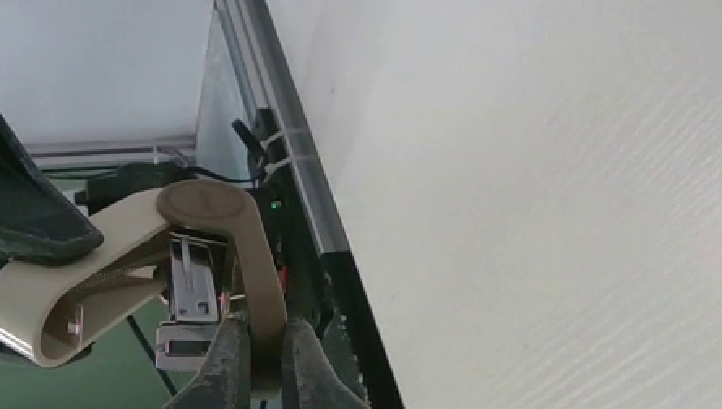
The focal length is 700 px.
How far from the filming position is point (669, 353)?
0.219 m

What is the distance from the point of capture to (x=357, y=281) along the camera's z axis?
44.6 centimetres

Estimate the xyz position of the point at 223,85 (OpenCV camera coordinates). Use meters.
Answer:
(-0.140, -0.120, 0.703)

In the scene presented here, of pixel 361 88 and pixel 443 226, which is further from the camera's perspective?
pixel 361 88

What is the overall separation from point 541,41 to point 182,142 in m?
0.663

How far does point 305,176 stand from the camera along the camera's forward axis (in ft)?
1.638

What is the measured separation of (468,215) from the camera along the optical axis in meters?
0.316

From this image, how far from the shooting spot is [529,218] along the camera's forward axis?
0.907 feet

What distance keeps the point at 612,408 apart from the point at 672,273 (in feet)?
0.179

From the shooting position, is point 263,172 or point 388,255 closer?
point 388,255

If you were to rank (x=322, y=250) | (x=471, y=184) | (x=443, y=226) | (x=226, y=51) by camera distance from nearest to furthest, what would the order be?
(x=471, y=184), (x=443, y=226), (x=322, y=250), (x=226, y=51)

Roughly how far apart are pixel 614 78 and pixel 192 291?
153 millimetres

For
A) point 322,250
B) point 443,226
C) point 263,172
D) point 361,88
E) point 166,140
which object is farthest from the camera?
point 166,140

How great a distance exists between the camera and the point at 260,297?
0.147 metres

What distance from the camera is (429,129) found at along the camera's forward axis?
344mm

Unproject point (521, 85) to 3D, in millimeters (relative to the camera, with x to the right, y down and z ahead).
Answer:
(60, -45, 278)

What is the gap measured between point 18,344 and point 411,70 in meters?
0.258

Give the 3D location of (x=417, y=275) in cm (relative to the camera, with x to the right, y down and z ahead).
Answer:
(2.8, 3.6, 36.2)

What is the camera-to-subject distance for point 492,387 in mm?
305

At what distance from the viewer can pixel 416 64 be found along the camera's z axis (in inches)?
13.87

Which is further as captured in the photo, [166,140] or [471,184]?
[166,140]

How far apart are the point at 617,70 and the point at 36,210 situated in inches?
7.06

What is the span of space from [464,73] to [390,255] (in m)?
0.118
